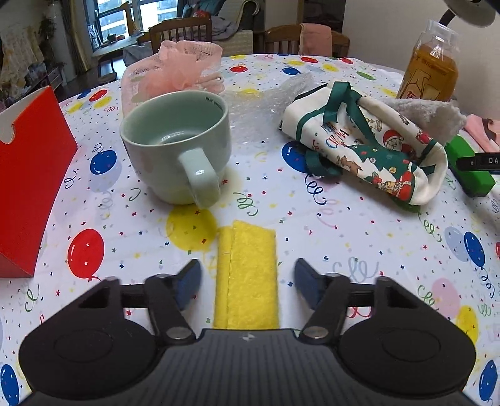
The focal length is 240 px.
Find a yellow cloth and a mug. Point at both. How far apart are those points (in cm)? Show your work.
Yellow cloth: pixel (247, 284), depth ≈ 14.1 cm
Mug: pixel (184, 147), depth ≈ 14.1 cm
Gap in the image plane ≈ 9.4 cm
Depth gap = 14.1 − 14.1 = 0.0 cm
Total distance = √(gap in the image plane² + depth gap²) = √(9.4² + 0.0²) = 9.4 cm
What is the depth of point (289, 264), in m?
0.17
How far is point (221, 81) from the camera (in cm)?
27.5
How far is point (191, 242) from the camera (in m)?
0.18
